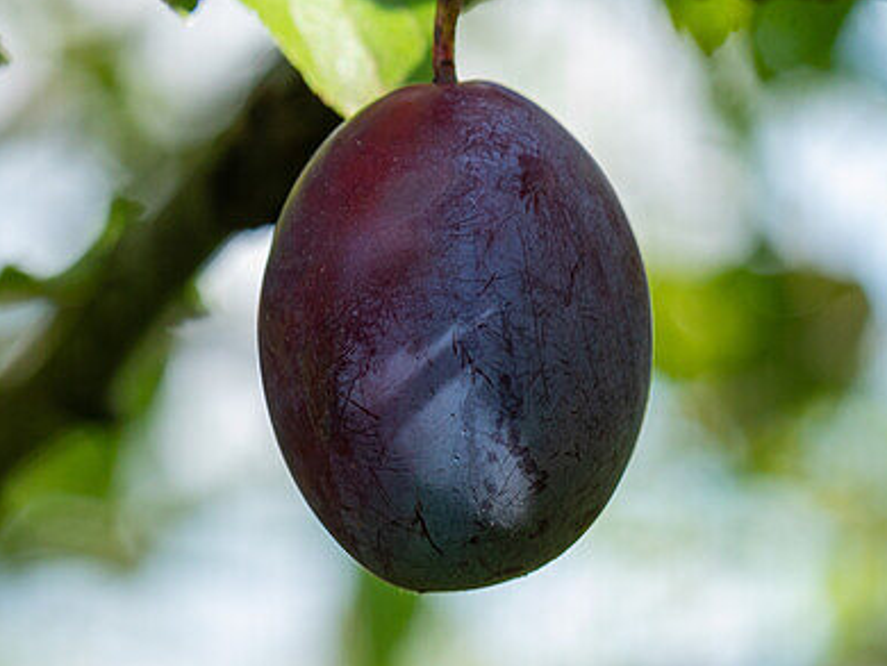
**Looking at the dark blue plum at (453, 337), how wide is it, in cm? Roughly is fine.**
Close to 3 cm.

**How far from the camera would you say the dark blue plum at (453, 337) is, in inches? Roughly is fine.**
9 in or so.

